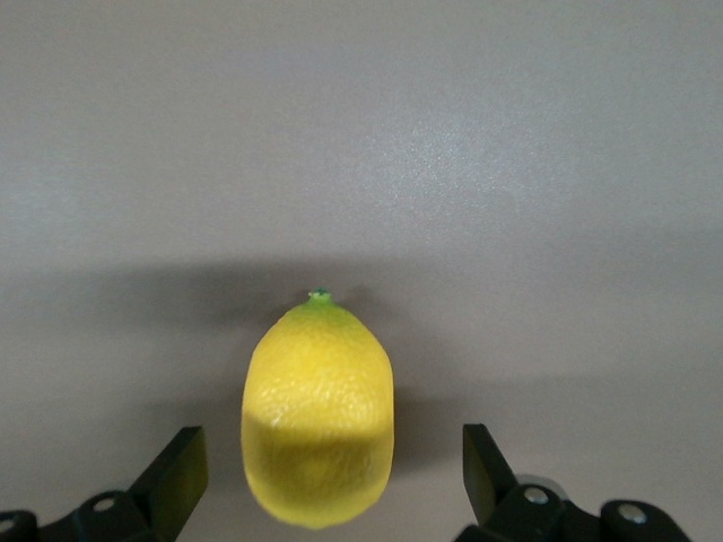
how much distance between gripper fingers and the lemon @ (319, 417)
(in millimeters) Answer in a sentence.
Measured at the fingertips, my distance to the lemon @ (319, 417) is 20 millimeters.

